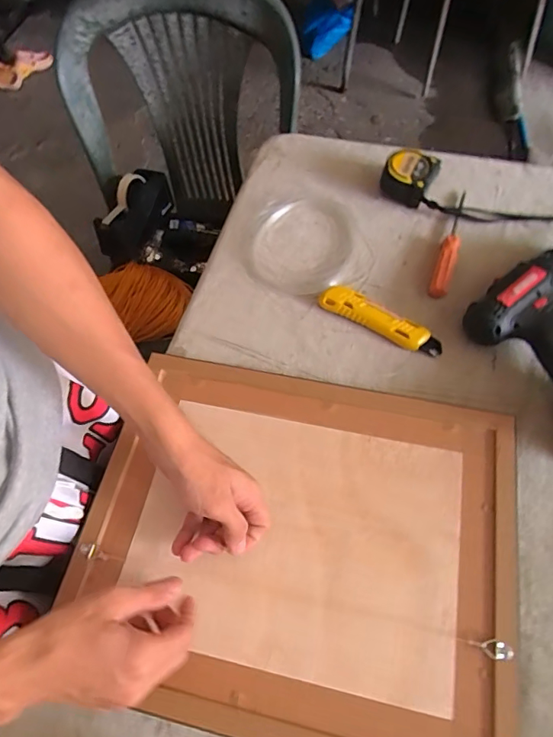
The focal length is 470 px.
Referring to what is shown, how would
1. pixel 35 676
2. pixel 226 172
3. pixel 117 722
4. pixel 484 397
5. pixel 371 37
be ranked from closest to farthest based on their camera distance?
pixel 35 676 < pixel 117 722 < pixel 484 397 < pixel 226 172 < pixel 371 37

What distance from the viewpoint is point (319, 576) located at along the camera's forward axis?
0.405 meters

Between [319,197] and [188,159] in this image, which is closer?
[319,197]

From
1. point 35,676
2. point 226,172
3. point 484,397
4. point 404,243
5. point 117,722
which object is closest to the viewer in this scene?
point 35,676

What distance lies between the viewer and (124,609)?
345 mm

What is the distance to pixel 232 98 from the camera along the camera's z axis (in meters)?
0.917

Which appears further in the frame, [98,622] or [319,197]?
[319,197]

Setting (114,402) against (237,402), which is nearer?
(114,402)

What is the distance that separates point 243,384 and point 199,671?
0.259 metres

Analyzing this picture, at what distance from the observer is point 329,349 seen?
0.541 metres

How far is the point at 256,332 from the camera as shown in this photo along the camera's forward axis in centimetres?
55.2

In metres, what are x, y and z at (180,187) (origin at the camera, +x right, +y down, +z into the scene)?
(-0.234, -0.441, 1.138)

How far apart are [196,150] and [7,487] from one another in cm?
91.5

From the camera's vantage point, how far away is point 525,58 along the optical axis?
198.6cm

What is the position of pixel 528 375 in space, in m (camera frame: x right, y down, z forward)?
(0.270, 0.008, 0.504)

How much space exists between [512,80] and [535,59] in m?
0.186

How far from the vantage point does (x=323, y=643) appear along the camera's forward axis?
38.4 cm

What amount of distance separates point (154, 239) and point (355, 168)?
1.948ft

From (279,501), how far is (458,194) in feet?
1.566

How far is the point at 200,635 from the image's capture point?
398 millimetres

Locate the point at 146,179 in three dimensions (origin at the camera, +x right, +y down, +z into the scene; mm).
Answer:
(-298, -431, 1067)

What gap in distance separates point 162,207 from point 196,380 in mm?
744

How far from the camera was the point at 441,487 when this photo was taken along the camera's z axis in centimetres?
44.7
